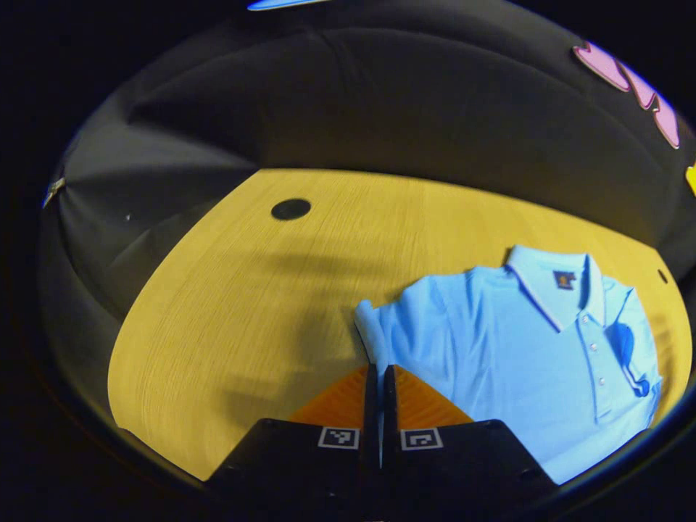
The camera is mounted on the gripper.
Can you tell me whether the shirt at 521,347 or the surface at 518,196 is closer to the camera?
the shirt at 521,347
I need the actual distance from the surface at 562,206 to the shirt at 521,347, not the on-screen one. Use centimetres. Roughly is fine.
36 cm
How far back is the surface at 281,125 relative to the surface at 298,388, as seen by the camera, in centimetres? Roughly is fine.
14 cm
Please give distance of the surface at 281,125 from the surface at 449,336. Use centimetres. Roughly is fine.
37 cm
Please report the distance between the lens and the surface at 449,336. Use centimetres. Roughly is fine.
16 cm
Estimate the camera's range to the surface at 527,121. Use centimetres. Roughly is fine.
18 cm
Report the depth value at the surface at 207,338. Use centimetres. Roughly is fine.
17 cm
